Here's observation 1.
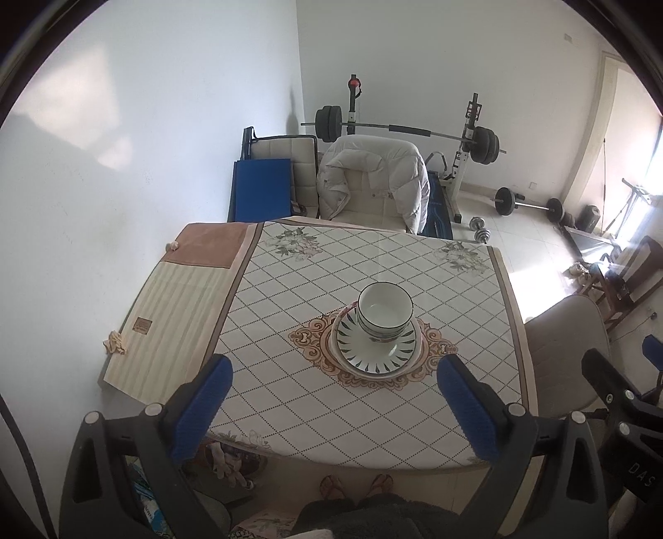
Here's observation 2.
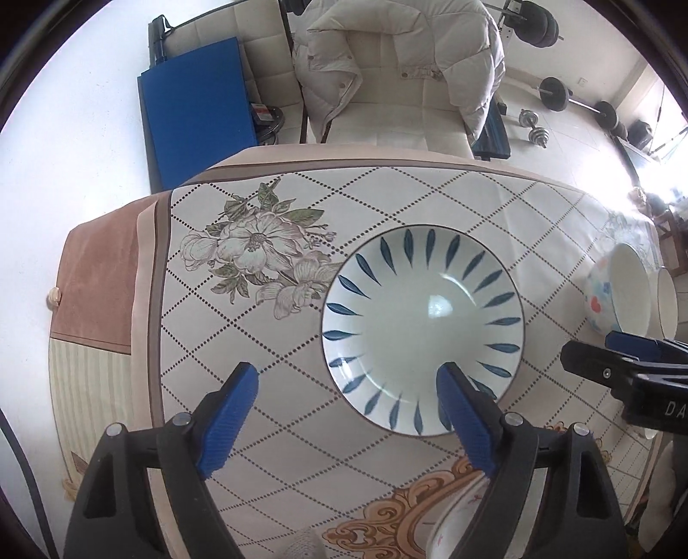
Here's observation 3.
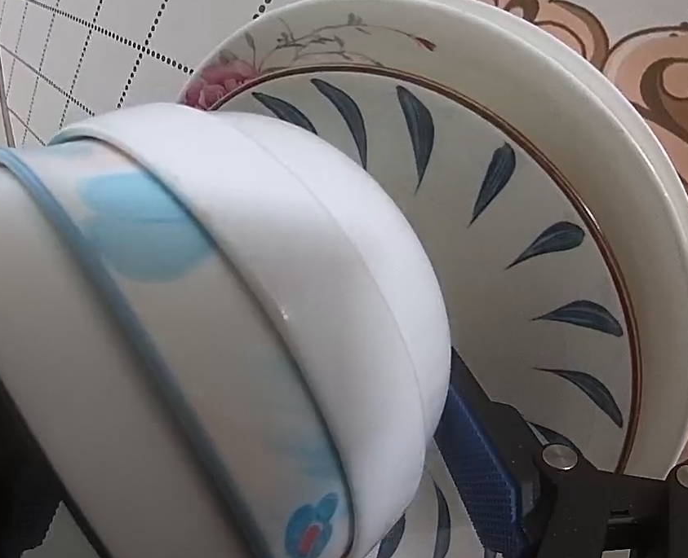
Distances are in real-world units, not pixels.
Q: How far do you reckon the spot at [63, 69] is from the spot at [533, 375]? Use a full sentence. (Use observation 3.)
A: The distance from the spot at [63, 69] to the spot at [533, 375] is 324 mm.
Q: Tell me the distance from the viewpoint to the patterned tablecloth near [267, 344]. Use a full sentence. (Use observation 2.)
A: Judging by eye, the patterned tablecloth near [267, 344] is 228 mm from the camera.
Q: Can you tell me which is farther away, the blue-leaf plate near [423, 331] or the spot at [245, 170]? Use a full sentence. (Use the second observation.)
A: Between the blue-leaf plate near [423, 331] and the spot at [245, 170], the one lying at greater depth is the spot at [245, 170].
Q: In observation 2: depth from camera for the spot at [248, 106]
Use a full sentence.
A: The estimated depth of the spot at [248, 106] from the camera is 510 mm.
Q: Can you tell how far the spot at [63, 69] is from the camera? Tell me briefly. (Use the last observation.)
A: The spot at [63, 69] is at a depth of 278 mm.
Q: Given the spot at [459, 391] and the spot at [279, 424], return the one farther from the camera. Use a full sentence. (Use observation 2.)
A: Comparing the spot at [459, 391] with the spot at [279, 424], the object at greater depth is the spot at [279, 424].
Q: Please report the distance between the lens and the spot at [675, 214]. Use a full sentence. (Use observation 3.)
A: Along the camera's viewing axis, the spot at [675, 214] is 82 mm out.
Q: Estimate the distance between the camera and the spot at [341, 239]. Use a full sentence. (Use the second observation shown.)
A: The spot at [341, 239] has a depth from the camera of 242 mm.
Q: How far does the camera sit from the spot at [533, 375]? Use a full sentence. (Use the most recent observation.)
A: The camera sees the spot at [533, 375] at a depth of 132 mm.
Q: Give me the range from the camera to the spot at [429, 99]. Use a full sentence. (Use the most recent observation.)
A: Seen from the camera, the spot at [429, 99] lies at a depth of 106 mm.
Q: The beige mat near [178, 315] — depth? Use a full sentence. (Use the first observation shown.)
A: The z-distance from the camera to the beige mat near [178, 315] is 617 mm.
